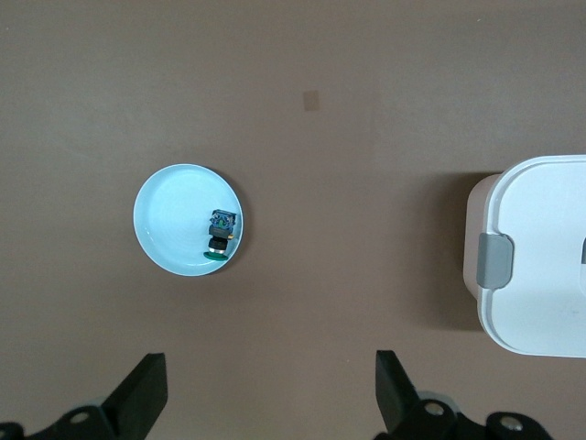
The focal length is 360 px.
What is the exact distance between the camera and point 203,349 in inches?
24.78

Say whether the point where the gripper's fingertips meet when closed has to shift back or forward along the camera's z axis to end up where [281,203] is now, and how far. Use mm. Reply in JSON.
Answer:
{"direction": "forward", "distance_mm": 413}

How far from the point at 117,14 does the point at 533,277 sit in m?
0.702

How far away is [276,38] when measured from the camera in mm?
541

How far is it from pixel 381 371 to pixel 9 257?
75.0 cm

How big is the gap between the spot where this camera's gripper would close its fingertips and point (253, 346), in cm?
48.4

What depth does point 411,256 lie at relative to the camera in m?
0.569

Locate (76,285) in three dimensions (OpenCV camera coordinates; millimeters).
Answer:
(-397, 111, 636)

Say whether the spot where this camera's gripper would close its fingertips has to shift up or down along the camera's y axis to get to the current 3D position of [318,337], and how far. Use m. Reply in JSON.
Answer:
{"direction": "down", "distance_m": 0.132}

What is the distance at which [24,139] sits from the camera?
1.985 ft

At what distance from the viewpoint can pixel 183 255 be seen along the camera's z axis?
1.983 feet

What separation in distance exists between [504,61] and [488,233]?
280 mm

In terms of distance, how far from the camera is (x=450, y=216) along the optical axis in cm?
55.4

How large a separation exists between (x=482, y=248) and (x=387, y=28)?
346 mm

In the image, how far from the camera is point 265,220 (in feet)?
1.916

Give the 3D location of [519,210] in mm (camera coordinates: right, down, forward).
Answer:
(254, -15, 400)

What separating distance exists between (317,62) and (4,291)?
2.269ft

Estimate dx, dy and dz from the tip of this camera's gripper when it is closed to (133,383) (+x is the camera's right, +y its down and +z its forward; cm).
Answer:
(-4.7, -0.6, -4.1)

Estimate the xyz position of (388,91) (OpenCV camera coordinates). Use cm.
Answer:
(14.1, -20.1, 53.6)

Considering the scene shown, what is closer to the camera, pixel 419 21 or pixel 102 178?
pixel 419 21

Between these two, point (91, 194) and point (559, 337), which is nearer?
point (559, 337)

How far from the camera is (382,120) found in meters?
0.543

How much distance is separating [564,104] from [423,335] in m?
0.409

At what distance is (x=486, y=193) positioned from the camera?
41.8cm

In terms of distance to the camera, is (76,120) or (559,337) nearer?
(559,337)

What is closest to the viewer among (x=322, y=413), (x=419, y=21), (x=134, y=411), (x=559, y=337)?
(x=134, y=411)

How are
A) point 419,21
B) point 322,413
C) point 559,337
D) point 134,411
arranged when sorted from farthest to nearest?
1. point 322,413
2. point 419,21
3. point 559,337
4. point 134,411
